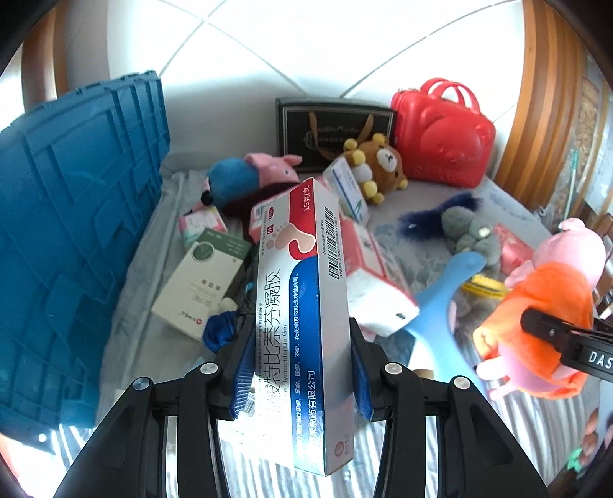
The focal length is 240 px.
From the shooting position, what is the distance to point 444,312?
0.223 metres

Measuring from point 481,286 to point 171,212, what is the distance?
0.565m

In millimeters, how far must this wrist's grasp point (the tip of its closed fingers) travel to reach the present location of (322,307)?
43

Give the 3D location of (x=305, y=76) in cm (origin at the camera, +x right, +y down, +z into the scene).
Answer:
(0.9, -47.4, 46.5)

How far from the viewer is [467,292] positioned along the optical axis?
306 millimetres

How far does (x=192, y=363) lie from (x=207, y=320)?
0.190ft

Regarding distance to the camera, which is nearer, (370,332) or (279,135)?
(370,332)

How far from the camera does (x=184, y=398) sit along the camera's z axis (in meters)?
0.058

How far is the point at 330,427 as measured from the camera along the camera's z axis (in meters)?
0.074

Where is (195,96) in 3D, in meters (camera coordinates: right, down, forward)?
(-0.275, -0.426, 0.450)

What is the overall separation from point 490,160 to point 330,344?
106.4cm

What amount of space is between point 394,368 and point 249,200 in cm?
35.7

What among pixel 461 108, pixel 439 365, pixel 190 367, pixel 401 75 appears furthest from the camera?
pixel 401 75

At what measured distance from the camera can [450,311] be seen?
231mm

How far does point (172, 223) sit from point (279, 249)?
1.222 ft

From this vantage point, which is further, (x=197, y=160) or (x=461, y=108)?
(x=197, y=160)

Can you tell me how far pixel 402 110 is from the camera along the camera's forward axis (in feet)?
1.418

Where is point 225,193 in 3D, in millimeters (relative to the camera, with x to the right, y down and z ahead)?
(-132, -119, 380)

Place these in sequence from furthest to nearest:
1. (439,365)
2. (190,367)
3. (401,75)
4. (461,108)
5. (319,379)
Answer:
1. (401,75)
2. (461,108)
3. (190,367)
4. (439,365)
5. (319,379)

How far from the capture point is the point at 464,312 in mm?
284

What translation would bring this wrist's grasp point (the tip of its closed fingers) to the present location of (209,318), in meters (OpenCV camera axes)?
(-0.095, 0.023, 0.093)

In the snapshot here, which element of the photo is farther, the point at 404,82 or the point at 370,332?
the point at 404,82

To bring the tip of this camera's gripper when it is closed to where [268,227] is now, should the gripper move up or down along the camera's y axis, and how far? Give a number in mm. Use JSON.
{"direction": "up", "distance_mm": 53}

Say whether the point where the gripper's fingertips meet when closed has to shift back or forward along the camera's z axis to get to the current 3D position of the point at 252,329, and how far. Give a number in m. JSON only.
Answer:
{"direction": "back", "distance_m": 0.027}

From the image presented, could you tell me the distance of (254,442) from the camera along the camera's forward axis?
16.4 cm

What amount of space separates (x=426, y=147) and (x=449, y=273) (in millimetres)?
360

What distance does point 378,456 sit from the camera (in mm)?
168
